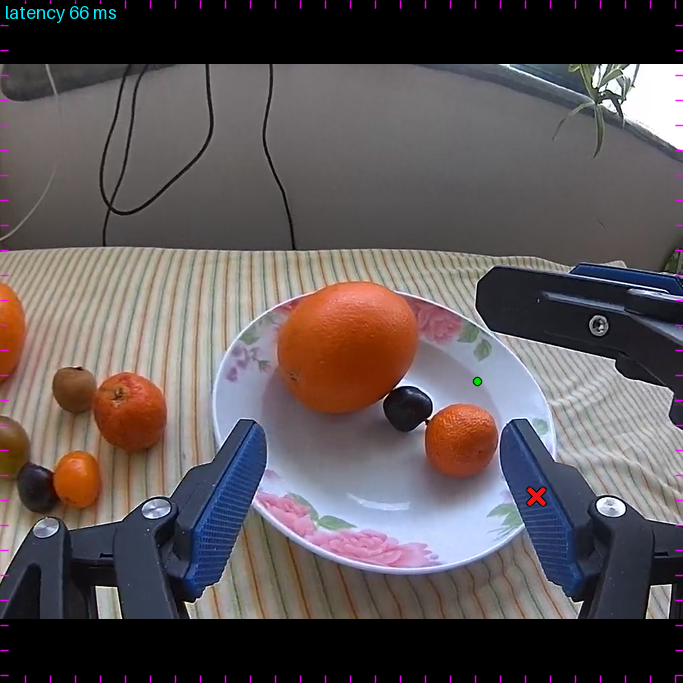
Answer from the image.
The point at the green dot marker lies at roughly 241 millimetres from the camera.
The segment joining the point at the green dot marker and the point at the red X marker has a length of 170 millimetres.
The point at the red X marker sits 76 millimetres from the camera.
